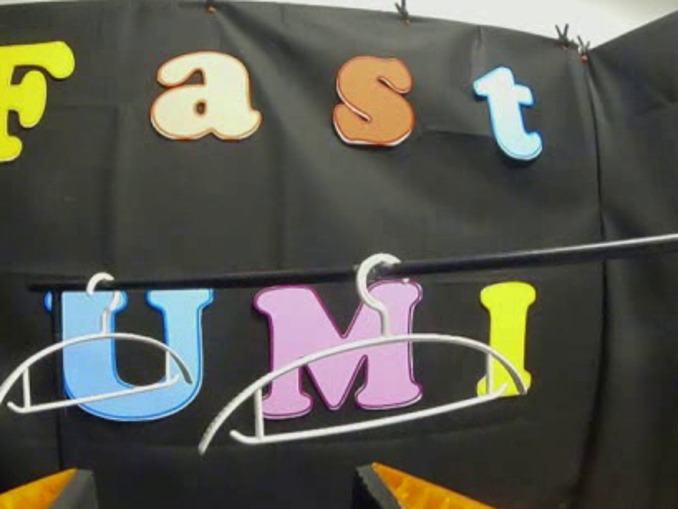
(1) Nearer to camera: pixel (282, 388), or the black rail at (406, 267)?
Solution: The black rail at (406, 267).
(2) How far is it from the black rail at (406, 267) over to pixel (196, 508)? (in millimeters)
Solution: 733 millimeters.
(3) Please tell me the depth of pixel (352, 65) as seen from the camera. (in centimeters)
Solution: 120.9 centimeters.
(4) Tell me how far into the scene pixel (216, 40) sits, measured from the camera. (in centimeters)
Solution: 113.2 centimeters.
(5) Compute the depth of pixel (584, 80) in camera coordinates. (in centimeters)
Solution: 141.3 centimeters.
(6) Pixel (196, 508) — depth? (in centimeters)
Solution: 89.7 centimeters.
